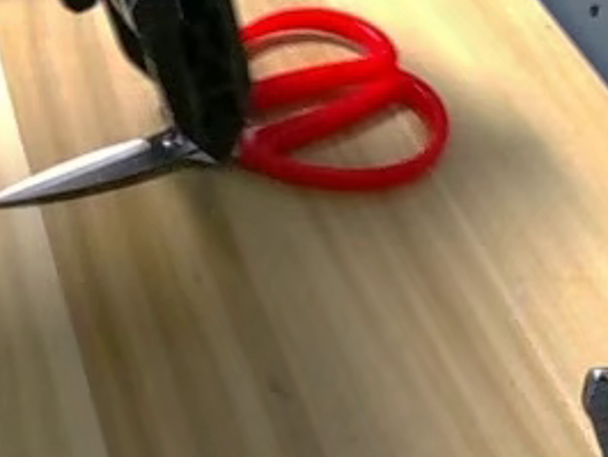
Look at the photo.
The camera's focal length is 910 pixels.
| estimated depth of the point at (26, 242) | 27.4 centimetres |
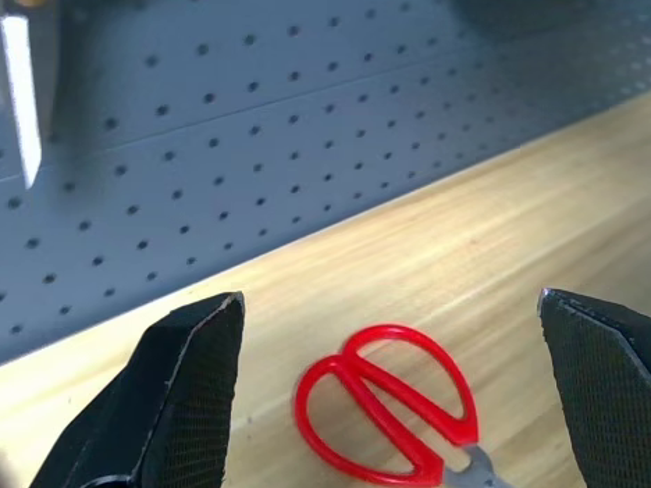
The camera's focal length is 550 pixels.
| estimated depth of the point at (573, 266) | 35.3 centimetres |
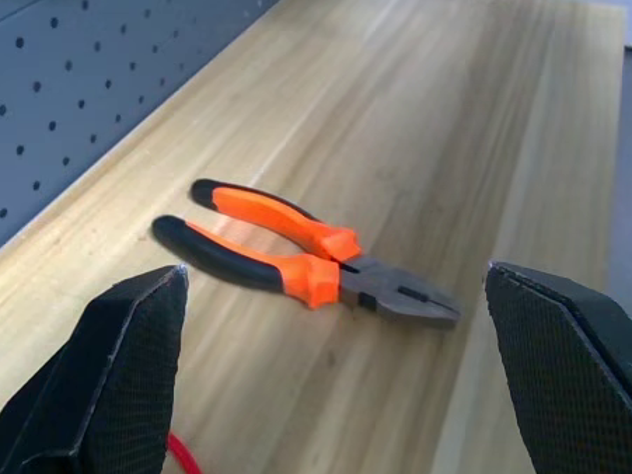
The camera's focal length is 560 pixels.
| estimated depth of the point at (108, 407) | 6.4 centimetres |
